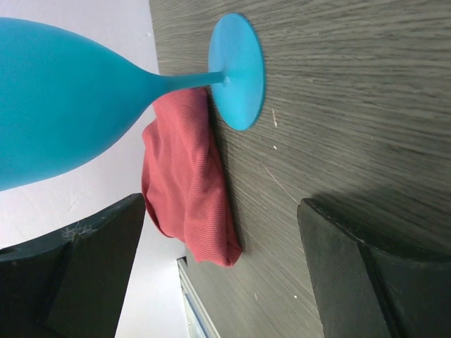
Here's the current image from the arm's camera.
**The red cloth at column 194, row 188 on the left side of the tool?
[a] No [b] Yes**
b

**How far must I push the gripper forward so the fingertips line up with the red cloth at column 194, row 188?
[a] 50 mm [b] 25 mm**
a

